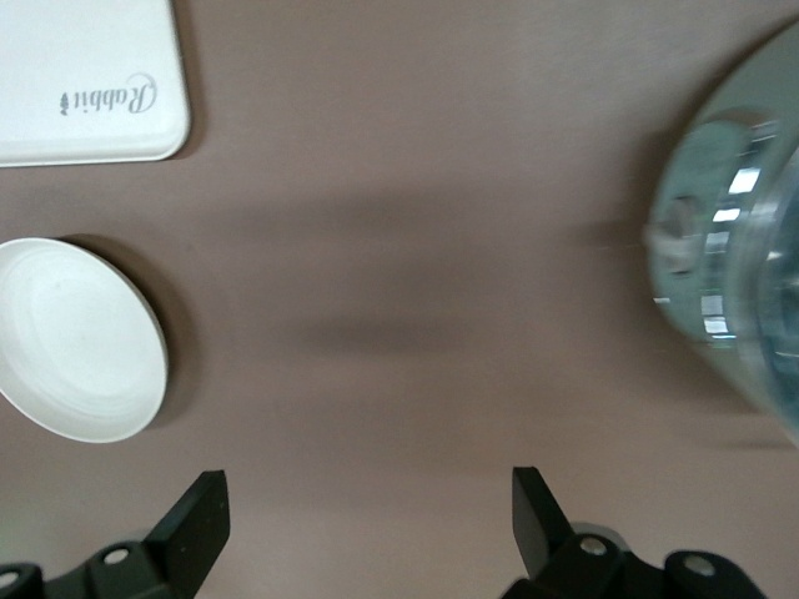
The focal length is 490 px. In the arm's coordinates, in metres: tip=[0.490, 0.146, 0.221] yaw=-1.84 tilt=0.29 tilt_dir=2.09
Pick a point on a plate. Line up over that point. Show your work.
Plate: pixel (84, 368)
Spot straight below the gripper: (444, 290)
Error right in the image ≈ -0.344 m
Error up in the image ≈ -0.096 m
Image right, in the arm's axes = (cos(yaw), sin(yaw)) = (cos(-1.84), sin(-1.84)) = (-0.266, -0.964)
Image up, in the arm's axes = (-sin(yaw), cos(yaw)) = (0.964, -0.266)
Move = error right * image right + error up * image up = -0.344 * (-0.266, -0.964) + (-0.096) * (0.964, -0.266) = (-0.001, 0.357) m
Goal = tip + move = (0.490, 0.146) + (-0.001, 0.357) = (0.489, 0.503) m
Distance to move = sqrt((-0.001)^2 + 0.357^2) = 0.357 m
Already lined up (within 0.02 m)? 0.357 >= 0.02, so no
